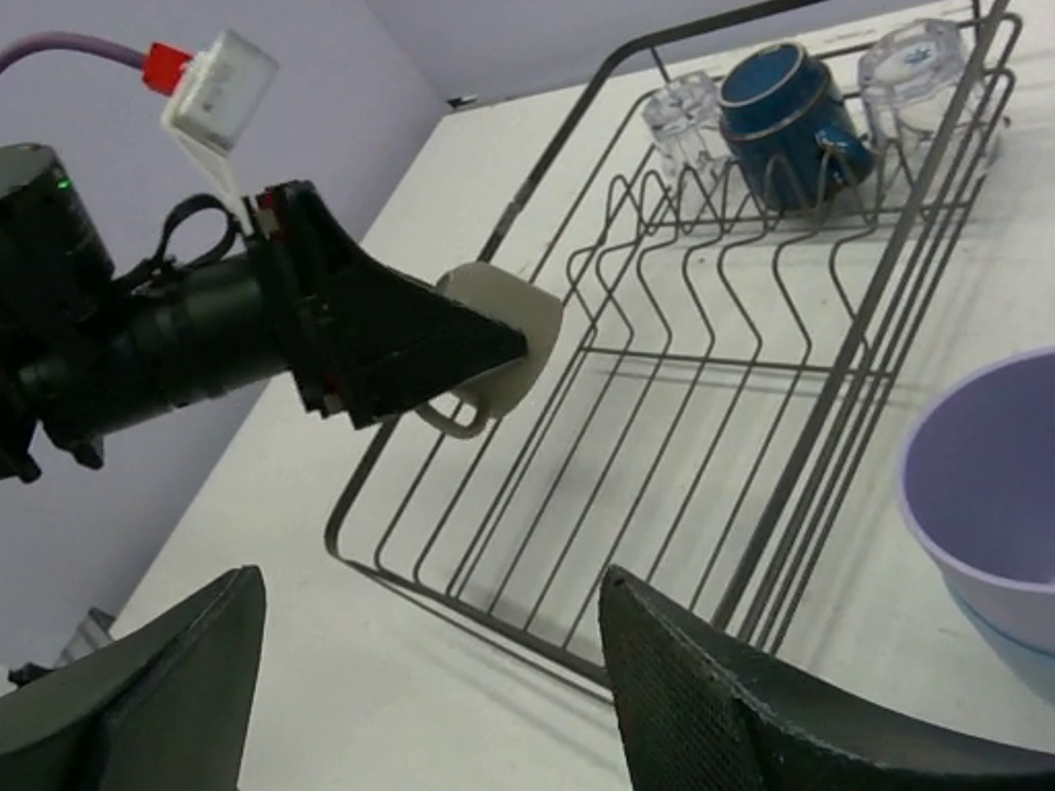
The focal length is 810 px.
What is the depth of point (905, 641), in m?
0.35
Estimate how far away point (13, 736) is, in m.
0.07
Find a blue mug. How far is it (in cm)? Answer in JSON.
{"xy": [788, 130], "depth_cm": 44.4}
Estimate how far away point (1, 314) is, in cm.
30.3
